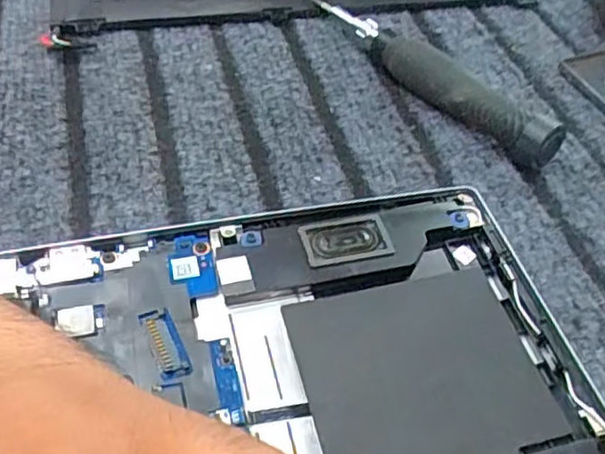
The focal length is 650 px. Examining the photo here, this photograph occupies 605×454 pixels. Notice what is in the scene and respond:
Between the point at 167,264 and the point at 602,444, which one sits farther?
the point at 167,264

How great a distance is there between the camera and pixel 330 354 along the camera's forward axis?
0.633ft

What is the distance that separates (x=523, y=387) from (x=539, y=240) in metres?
0.07

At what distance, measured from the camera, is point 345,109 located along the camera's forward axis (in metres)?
0.29

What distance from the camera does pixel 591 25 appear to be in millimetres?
343

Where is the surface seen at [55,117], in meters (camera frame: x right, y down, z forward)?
(-0.105, -0.046, 0.274)

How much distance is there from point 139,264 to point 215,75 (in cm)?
12.3

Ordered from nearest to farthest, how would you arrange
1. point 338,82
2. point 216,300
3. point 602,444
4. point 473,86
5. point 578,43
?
point 602,444
point 216,300
point 473,86
point 338,82
point 578,43

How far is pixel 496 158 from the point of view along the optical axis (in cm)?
26.9

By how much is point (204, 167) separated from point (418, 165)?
0.09 meters

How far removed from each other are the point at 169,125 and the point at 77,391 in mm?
173

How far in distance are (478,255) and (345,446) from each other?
0.281 ft

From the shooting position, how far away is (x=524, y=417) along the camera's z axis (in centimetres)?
18.3

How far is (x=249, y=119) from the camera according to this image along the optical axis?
0.28 m

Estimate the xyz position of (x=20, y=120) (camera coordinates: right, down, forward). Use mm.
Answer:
(-118, -45, 271)

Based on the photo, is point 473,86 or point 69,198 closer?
point 69,198

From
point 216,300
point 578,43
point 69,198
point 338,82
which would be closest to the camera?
point 216,300

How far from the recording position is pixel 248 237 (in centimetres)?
21.7

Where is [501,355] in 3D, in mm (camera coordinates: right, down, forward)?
(61, 39, 197)

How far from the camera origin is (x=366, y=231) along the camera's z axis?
22.1cm

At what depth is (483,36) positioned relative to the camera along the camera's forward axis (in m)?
0.33

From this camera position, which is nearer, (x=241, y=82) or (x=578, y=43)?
(x=241, y=82)

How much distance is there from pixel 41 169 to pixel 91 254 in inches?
2.47
